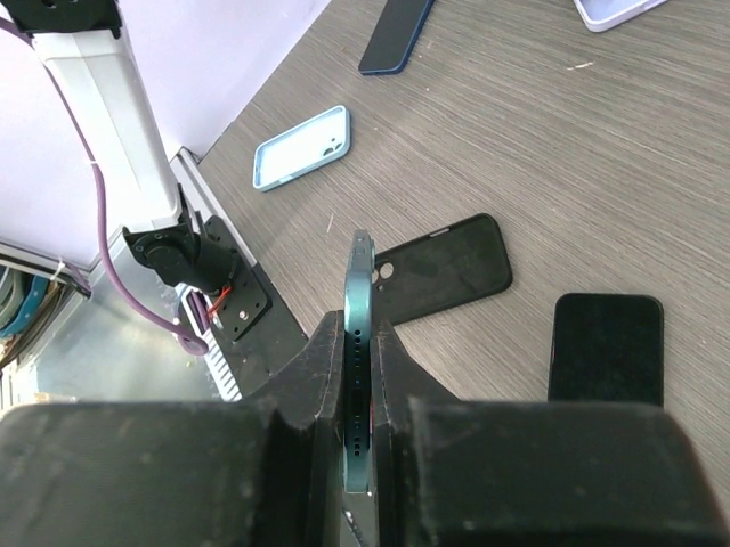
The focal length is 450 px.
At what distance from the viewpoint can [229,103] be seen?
760 mm

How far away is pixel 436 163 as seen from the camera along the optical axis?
1.509 feet

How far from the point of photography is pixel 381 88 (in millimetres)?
544

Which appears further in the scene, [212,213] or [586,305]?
[212,213]

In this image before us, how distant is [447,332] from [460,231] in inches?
3.69

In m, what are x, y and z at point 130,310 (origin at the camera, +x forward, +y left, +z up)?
(0.680, 0.362, -0.058)

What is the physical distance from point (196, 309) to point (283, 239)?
0.158 metres

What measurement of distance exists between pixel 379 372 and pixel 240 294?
18.74 inches

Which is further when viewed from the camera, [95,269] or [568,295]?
[95,269]

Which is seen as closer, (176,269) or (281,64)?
(176,269)

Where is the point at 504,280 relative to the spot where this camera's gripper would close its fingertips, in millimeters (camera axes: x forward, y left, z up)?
(222, -117, 11)

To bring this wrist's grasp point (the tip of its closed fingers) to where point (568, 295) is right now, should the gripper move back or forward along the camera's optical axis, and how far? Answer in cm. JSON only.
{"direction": "forward", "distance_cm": 19.1}

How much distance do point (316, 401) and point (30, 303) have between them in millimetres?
914

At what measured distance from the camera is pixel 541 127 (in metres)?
0.409

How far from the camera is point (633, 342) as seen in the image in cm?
30.6

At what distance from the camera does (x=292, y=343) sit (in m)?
0.480

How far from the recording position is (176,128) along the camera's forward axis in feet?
2.436

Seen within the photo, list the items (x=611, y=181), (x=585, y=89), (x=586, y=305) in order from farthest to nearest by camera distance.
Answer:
1. (x=585, y=89)
2. (x=611, y=181)
3. (x=586, y=305)

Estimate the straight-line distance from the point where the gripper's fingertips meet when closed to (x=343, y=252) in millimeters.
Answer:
341

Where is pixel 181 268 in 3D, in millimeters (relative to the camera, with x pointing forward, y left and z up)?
(490, 203, 5)

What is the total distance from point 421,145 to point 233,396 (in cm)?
34.6

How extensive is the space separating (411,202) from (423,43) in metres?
0.214

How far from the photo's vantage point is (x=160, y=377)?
0.585m

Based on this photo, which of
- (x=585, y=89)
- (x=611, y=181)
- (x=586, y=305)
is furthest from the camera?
(x=585, y=89)

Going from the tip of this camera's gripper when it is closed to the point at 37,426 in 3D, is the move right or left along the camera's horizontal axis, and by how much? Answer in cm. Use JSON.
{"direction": "left", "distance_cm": 2.1}

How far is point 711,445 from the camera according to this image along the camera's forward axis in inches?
10.70

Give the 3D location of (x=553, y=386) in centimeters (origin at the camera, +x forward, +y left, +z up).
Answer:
(32.4, -13.6, -8.3)
